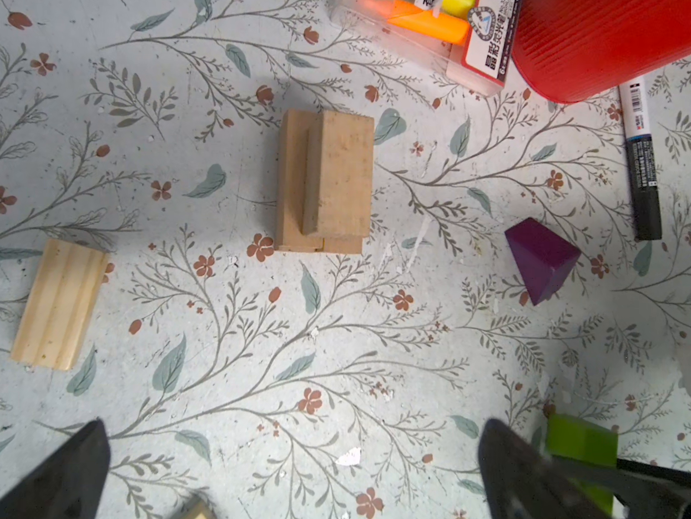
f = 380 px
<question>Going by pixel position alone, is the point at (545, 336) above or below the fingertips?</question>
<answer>The point at (545, 336) appears above the fingertips in the image.</answer>
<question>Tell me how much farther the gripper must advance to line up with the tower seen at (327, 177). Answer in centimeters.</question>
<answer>Approximately 12.1 cm.</answer>
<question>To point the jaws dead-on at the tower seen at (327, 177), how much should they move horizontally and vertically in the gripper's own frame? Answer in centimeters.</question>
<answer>Go 2.0 cm to the right and 2.4 cm up.</answer>
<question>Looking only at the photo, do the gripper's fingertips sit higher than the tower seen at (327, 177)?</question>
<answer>No.</answer>
